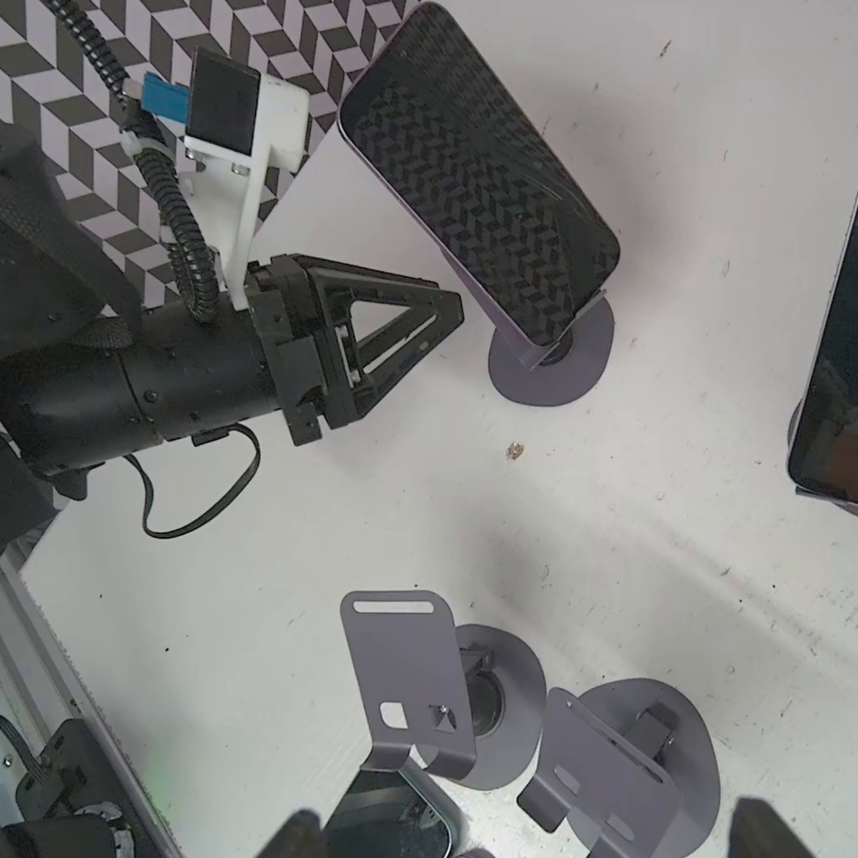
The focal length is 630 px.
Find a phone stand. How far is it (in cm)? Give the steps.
Position in the image: (450, 680)
Opposite edges: (443, 600), (443, 777)
Apparent size = 777 - 600 = 177 px
Actual size ≈ 8.3 cm
Depth = focal length × actual size / apparent size = 630 × 8.3 / 177 = 29.5 cm
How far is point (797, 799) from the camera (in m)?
0.291
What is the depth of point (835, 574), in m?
0.311
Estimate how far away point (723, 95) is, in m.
0.418
